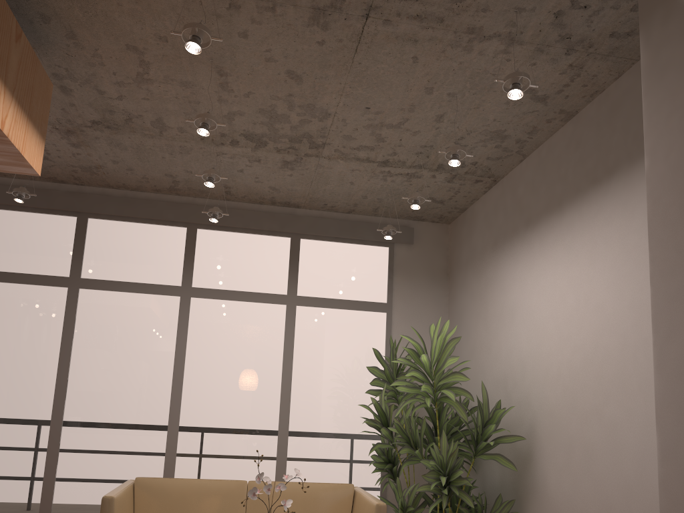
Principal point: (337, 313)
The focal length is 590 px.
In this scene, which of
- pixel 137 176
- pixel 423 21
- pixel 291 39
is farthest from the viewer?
pixel 137 176

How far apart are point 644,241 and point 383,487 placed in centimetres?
348

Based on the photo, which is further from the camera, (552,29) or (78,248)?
(78,248)

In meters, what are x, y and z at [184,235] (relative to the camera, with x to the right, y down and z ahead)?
(-1.50, -0.76, 5.76)

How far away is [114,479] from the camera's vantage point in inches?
209

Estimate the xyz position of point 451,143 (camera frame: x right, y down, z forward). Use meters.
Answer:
(0.86, -1.28, 4.44)

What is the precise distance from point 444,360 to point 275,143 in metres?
2.10

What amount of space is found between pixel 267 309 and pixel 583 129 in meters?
3.22

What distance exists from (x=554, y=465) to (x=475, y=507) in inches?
35.7

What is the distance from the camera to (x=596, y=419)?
345cm

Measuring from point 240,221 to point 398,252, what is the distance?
5.37ft

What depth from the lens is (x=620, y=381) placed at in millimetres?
3271

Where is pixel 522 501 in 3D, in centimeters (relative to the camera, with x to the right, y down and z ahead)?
(133, 136, 425)

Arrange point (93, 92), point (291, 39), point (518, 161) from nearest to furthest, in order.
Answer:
point (291, 39) < point (93, 92) < point (518, 161)

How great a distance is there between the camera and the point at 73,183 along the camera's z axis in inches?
221

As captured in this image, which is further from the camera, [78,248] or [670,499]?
[78,248]

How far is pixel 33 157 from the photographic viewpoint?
327 centimetres

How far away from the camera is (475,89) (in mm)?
3696

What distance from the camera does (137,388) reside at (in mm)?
5462

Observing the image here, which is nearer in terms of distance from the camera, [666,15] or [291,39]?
[666,15]

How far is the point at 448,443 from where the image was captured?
4.69m

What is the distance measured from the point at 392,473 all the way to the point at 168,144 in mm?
3317

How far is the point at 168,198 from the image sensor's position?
228 inches
